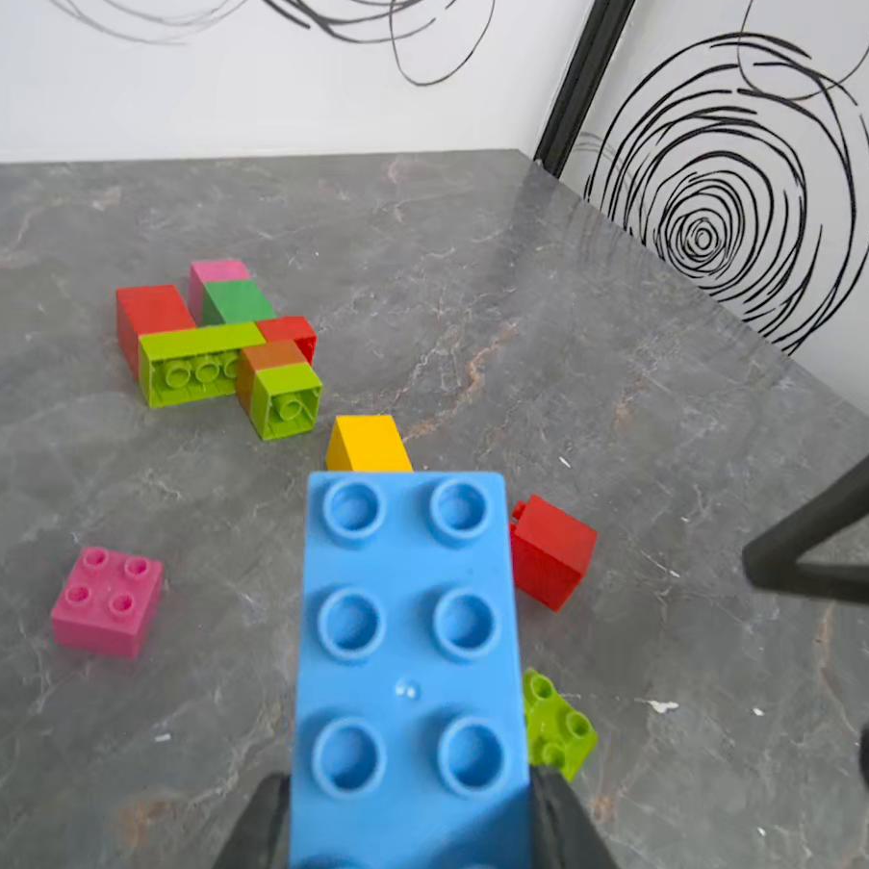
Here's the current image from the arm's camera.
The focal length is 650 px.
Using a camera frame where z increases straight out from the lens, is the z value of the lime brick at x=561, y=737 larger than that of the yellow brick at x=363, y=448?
No
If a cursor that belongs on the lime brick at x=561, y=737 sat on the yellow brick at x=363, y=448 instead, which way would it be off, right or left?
Left
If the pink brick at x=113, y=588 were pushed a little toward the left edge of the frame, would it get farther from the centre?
Yes
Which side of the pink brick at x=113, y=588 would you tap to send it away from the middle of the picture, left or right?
Right
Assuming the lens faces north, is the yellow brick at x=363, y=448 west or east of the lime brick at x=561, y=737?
West
